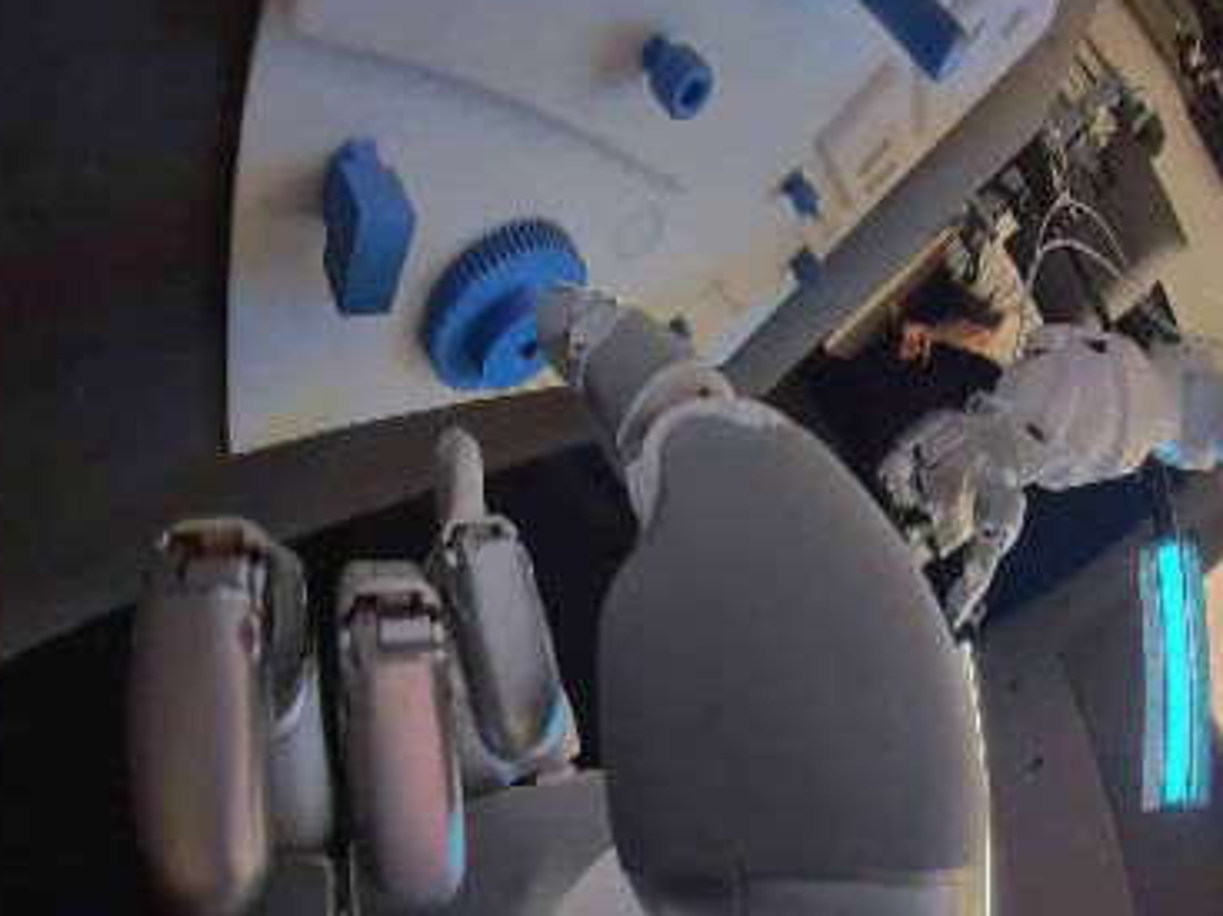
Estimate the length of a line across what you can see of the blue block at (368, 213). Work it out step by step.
Real size ~ 3.1 cm
Edges: (368, 141), (368, 314)
Size in the image = 314 - 141 = 173 px
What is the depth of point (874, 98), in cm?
15.0
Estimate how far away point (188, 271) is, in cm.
8.0
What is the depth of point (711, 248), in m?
0.209
